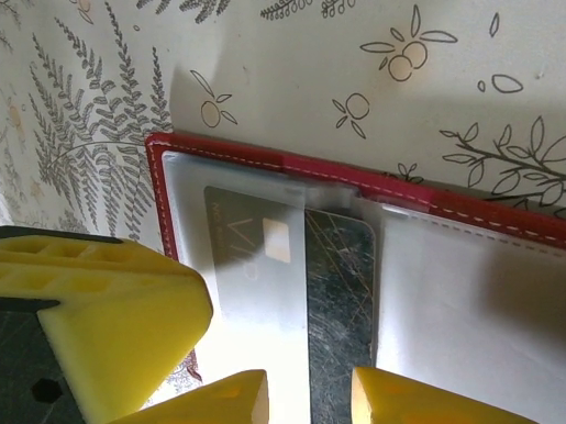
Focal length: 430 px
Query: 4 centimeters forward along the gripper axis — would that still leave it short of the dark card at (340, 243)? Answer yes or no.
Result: no
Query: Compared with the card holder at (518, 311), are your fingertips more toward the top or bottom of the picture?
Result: The fingertips are closer to the bottom edge than the card holder at (518, 311).
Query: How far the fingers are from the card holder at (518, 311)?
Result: Looks like 4.5 centimeters.
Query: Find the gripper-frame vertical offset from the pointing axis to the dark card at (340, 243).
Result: You'd move 2.5 centimeters up.
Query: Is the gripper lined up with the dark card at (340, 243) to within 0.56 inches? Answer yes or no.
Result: no
